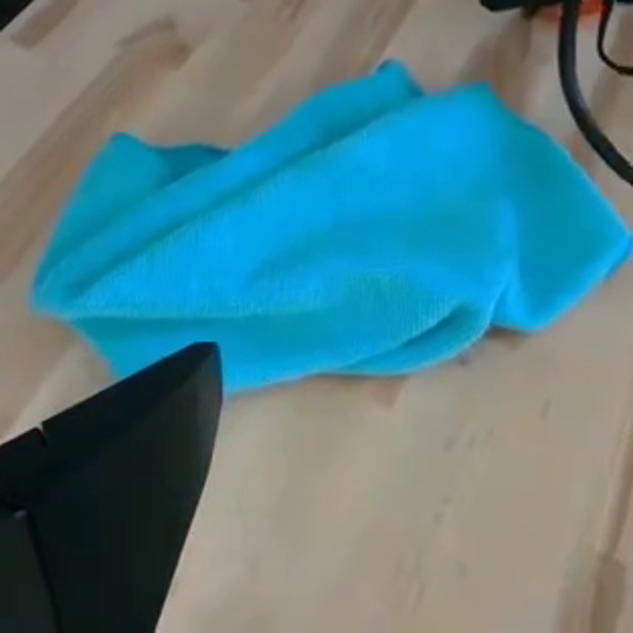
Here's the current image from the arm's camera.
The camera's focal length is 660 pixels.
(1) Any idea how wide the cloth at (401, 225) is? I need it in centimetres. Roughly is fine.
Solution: I'd say 12 cm.
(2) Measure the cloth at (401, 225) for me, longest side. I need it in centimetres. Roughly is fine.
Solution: I'd say 24 cm.
